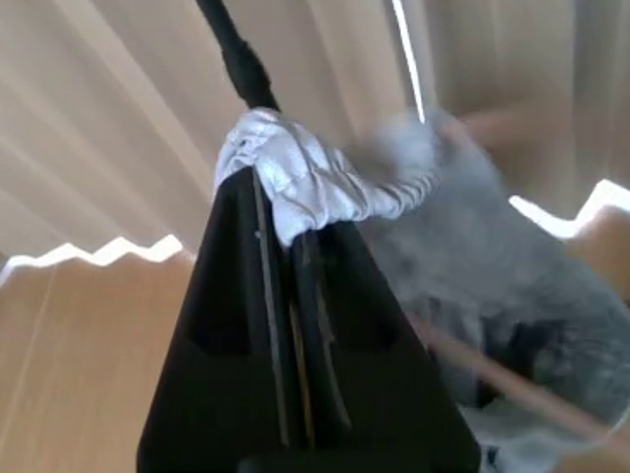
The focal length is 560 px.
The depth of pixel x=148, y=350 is 1.4 m.
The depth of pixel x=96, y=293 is 1.5 m.
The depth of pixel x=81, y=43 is 0.8 m.
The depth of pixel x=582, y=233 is 1.2 m.
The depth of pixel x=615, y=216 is 1.2 m.
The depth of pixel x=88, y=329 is 1.4 m.
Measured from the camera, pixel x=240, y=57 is 0.5 m away.
